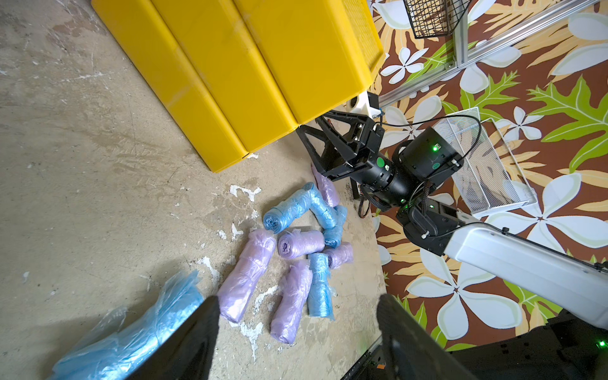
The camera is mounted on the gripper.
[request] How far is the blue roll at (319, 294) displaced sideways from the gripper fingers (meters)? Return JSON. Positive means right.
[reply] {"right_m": 0.031}
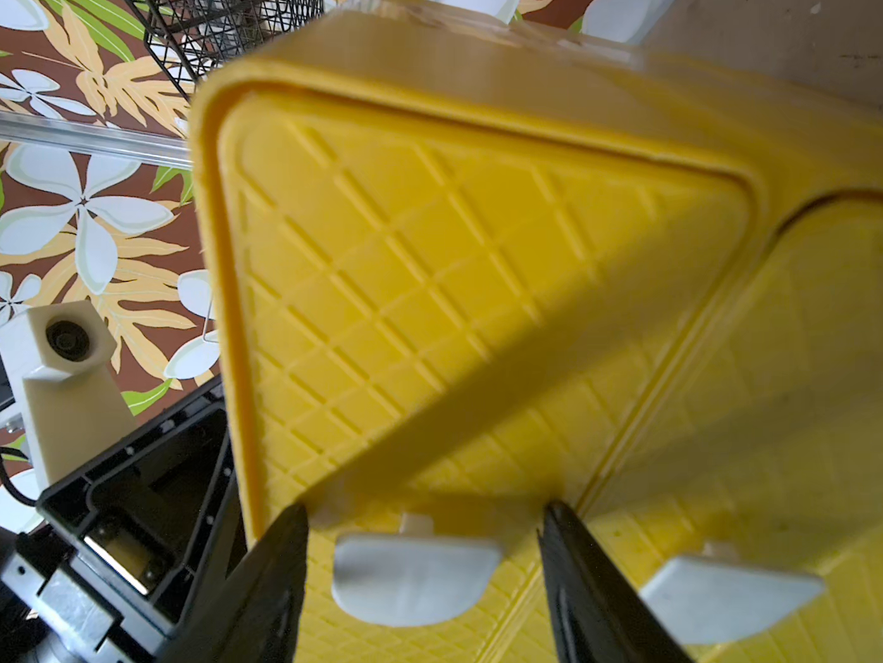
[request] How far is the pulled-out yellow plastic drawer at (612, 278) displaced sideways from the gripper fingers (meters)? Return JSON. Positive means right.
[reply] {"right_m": 0.027}
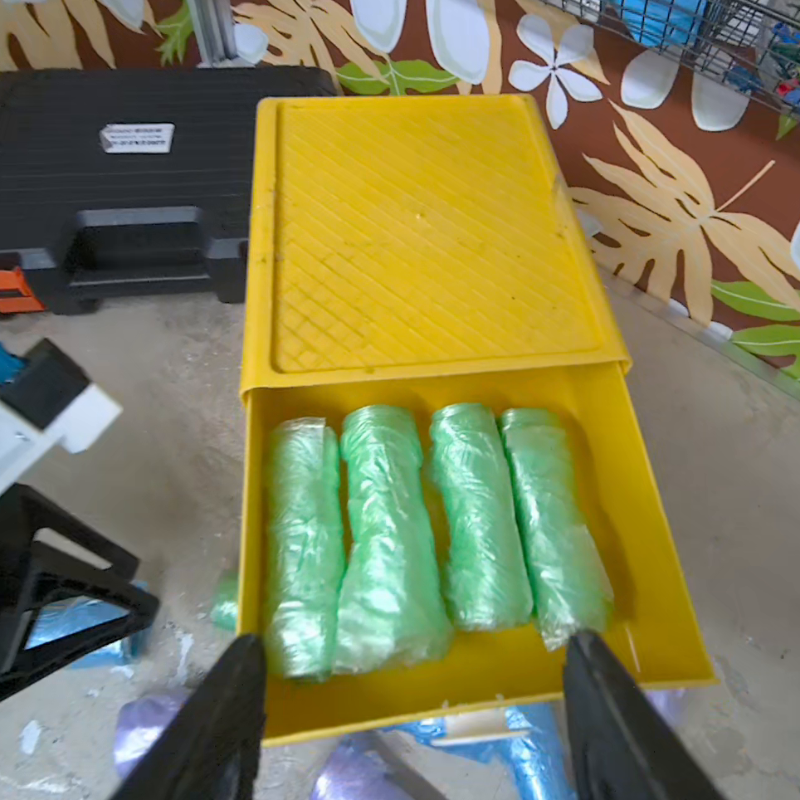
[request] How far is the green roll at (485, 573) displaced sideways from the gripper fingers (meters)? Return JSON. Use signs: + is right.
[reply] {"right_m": 0.031}
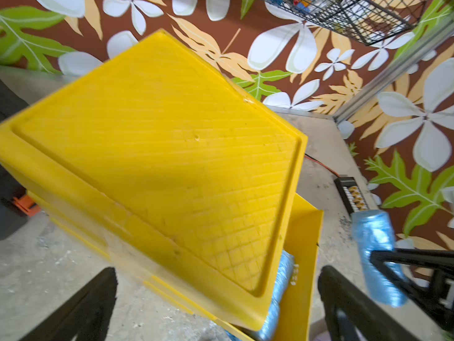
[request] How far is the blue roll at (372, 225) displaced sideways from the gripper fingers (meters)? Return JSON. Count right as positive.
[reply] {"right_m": 0.186}
